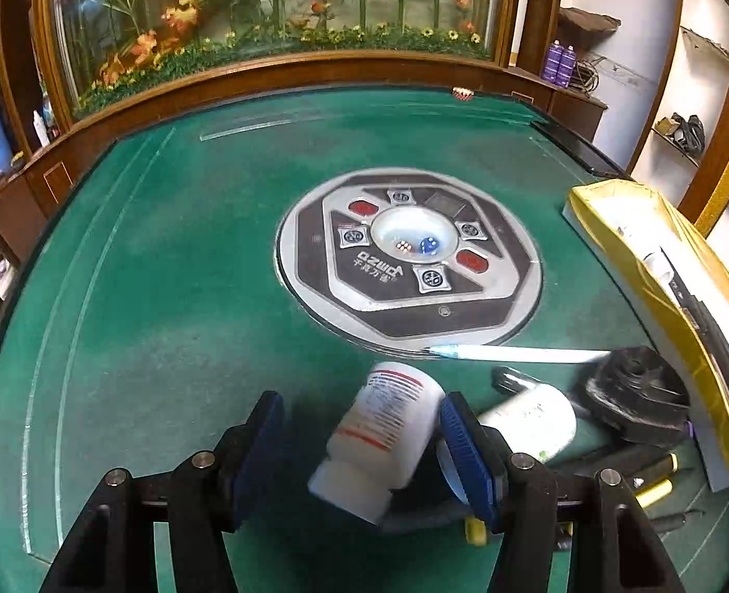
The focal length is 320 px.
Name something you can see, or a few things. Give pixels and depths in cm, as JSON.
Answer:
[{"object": "green felt table", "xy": [159, 291], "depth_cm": 18.7}, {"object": "thin white pen", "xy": [517, 355], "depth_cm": 16.1}, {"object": "round grey control panel", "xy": [408, 255], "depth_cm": 21.0}, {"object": "white plastic bottle", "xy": [382, 433], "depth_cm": 10.6}]

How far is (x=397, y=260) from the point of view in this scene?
0.21 metres

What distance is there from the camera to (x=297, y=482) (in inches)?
4.76

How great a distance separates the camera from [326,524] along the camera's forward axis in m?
0.11

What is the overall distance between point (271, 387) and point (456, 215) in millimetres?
187

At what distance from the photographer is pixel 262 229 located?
0.739 feet

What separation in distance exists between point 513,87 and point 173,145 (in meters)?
1.36

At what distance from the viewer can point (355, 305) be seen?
18.3 centimetres

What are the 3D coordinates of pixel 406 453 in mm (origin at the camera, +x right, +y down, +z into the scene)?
(15, 55, 103)

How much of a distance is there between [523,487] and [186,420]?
150 millimetres

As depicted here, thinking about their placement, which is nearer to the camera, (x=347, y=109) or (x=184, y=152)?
(x=184, y=152)

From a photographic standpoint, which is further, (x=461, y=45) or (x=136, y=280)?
(x=461, y=45)

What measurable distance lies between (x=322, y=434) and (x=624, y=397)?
0.15m

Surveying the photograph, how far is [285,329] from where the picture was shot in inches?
6.77

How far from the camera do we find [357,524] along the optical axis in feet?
0.36

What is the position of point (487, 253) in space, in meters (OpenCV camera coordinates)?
(0.088, -0.031, 0.215)

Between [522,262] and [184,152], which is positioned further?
[184,152]

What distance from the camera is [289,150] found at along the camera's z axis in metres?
0.31
